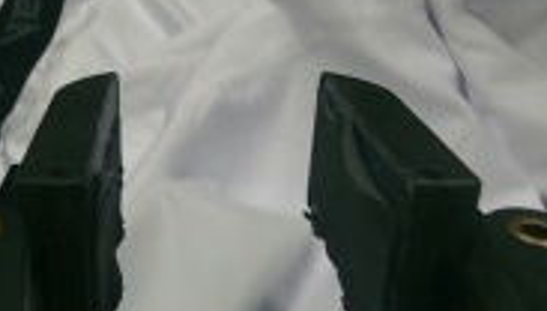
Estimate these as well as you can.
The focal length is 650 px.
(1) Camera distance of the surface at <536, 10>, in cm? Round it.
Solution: The surface at <536, 10> sits 32 centimetres from the camera.
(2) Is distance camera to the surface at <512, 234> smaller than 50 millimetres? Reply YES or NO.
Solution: NO.
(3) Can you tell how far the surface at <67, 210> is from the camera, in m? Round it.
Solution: The distance from the camera to the surface at <67, 210> is 0.08 metres.
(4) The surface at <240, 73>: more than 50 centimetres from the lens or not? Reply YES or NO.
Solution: NO.
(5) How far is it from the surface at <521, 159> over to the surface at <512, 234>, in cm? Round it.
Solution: The segment joining the surface at <521, 159> and the surface at <512, 234> has a length of 19 centimetres.
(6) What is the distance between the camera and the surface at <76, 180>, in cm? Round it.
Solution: Seen from the camera, the surface at <76, 180> lies at a depth of 7 centimetres.
